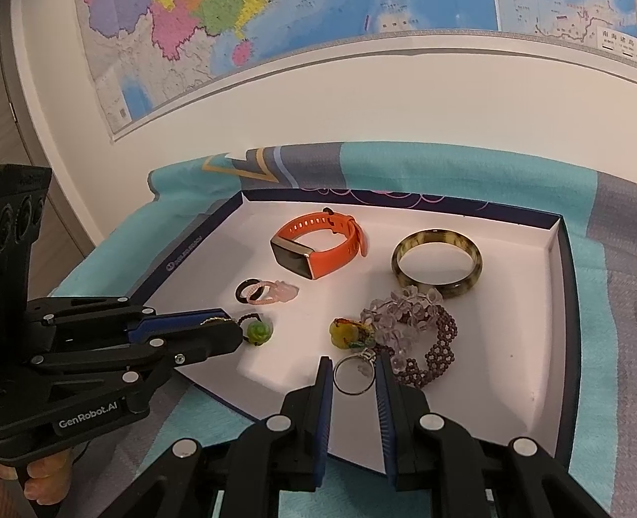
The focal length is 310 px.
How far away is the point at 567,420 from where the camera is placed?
0.079 metres

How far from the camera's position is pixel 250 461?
0.060 meters

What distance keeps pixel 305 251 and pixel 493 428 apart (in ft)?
0.512

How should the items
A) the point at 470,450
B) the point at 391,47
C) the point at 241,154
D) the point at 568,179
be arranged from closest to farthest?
1. the point at 470,450
2. the point at 568,179
3. the point at 391,47
4. the point at 241,154

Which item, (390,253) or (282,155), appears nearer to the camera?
(390,253)

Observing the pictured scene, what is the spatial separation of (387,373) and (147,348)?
0.335 ft

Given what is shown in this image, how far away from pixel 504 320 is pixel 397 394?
10.4cm

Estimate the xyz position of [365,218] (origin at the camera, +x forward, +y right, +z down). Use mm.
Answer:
(248, 38, -33)

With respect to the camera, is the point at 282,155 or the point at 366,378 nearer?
the point at 366,378

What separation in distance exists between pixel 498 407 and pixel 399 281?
100 millimetres

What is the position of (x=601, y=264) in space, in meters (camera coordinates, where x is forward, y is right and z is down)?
(0.150, 0.201, -0.003)

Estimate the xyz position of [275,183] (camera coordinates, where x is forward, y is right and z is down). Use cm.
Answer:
(38.7, -5.6, -9.7)

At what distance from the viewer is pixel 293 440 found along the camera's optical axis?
0.072 m

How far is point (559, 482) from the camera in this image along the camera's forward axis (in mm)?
39

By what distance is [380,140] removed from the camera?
0.968 ft

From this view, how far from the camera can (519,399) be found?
115 mm

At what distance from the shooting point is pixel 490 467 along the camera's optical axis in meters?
0.055

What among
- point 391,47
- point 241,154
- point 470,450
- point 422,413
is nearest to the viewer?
point 470,450

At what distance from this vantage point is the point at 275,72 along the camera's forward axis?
30.3cm

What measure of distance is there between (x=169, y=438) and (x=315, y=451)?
138 millimetres

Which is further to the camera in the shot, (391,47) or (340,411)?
(391,47)

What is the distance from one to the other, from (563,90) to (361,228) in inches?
8.46

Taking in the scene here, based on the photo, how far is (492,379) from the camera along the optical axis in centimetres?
12.8
